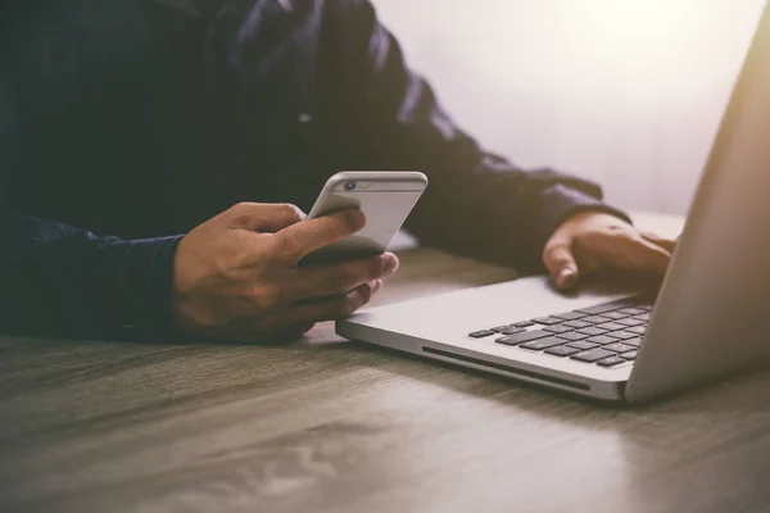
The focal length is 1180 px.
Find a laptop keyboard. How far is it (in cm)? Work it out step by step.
Pixel: (581, 332)
Edges: (471, 337), (646, 328)
Apparent size = √((646 - 471)² + (337 - 328)²) = 175 px
True size ≈ 13.1 cm
Distance from the camera = focal length · true size / apparent size = 1180 · 13.1 / 175 = 88.3 cm
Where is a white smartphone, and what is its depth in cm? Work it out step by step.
Pixel: (374, 204)
Edges: (300, 262), (419, 172)
Apparent size = √((419 - 300)² + (262 - 172)²) = 149 px
True size ≈ 11.7 cm
Distance from the camera = focal length · true size / apparent size = 1180 · 11.7 / 149 = 92.7 cm
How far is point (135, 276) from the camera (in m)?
0.974
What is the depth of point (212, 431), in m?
0.757
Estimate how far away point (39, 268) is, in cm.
100.8
